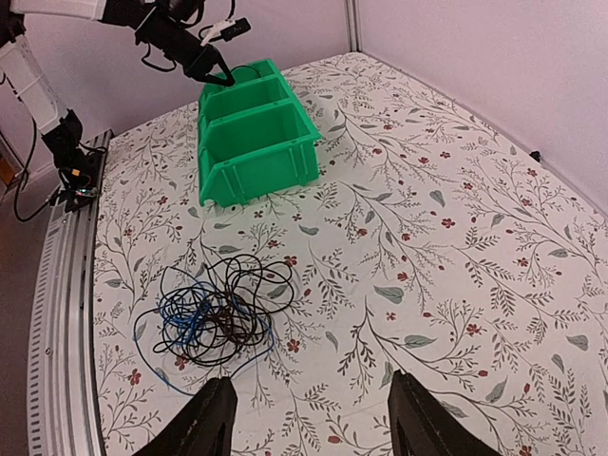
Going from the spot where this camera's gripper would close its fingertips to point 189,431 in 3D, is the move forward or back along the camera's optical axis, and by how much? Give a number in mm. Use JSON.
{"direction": "back", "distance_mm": 31}

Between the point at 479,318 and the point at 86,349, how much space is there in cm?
46.1

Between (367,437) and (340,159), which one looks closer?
(367,437)

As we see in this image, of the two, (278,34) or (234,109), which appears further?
(278,34)

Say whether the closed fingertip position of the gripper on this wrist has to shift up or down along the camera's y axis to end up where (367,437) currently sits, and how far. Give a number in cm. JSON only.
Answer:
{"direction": "down", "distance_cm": 13.2}

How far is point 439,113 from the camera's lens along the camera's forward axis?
546 mm

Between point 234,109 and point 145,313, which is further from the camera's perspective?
point 234,109

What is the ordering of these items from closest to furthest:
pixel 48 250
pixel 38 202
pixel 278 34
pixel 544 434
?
pixel 544 434 < pixel 48 250 < pixel 38 202 < pixel 278 34

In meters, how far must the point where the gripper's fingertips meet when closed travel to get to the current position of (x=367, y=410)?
0.203

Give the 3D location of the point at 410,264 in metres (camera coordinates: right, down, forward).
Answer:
(0.118, 0.043, 0.348)

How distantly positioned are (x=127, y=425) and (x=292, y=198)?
354mm

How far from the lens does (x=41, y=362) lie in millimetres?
313

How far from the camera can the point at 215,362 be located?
30.4 cm

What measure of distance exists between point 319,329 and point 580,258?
33.9 centimetres

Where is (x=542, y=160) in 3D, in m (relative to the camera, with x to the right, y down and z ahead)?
(0.406, -0.112, 0.443)

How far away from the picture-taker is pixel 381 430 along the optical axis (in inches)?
9.41

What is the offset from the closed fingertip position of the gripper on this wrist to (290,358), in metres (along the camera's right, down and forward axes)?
(-0.016, 0.077, 0.205)

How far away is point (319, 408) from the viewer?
26.2cm

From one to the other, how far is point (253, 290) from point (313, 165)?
0.617 ft

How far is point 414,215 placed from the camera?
394 mm

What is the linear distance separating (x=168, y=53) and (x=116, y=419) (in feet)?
1.804

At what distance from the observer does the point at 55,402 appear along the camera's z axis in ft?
0.904

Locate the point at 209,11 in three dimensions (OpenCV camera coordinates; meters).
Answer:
(-0.234, -0.523, 0.651)

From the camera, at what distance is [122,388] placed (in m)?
0.290

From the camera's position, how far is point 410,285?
33.1 centimetres

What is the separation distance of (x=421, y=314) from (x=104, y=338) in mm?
374

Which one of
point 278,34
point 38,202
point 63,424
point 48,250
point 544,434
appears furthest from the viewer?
point 278,34
